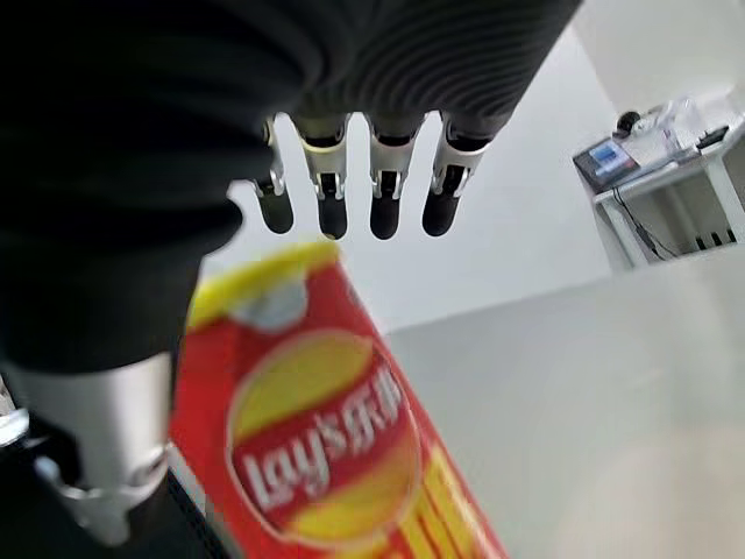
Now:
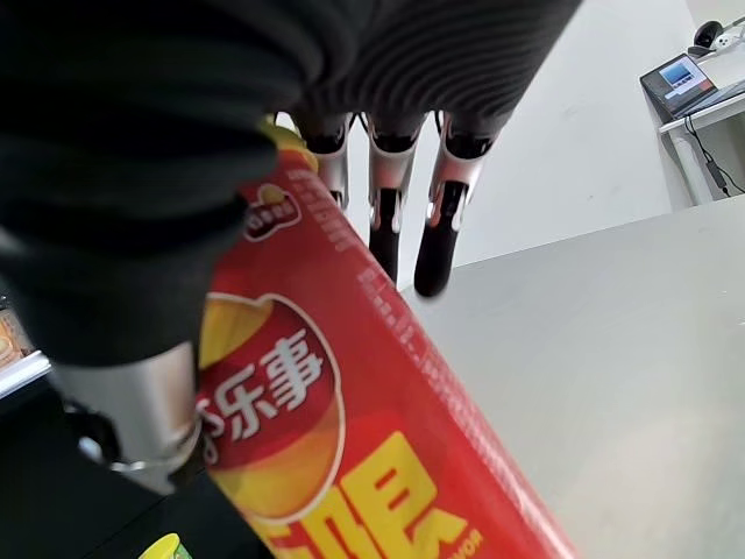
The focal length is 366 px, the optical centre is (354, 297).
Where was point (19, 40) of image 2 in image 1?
on the gripper
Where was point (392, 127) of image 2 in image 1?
on the gripper
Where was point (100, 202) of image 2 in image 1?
on the gripper
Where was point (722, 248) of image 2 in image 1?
[617, 316]
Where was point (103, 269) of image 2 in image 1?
on the gripper
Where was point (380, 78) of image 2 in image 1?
on the gripper
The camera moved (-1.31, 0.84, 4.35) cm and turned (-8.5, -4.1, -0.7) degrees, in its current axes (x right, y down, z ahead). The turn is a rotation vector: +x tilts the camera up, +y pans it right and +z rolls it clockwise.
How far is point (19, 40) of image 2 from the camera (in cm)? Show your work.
Match in image 1: it moves with the camera, so can't triangulate
Depth ≈ 3.6 cm
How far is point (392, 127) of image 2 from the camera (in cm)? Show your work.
Match in image 1: it moves with the camera, so can't triangulate
Depth ≈ 11.1 cm
